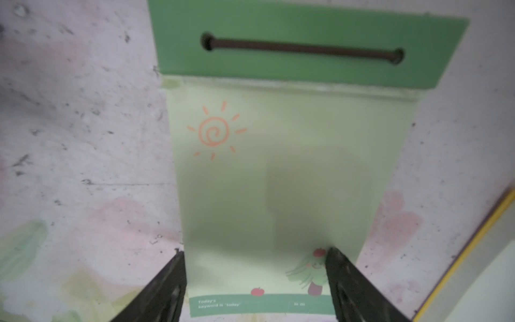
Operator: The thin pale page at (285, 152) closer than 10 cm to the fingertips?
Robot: Yes
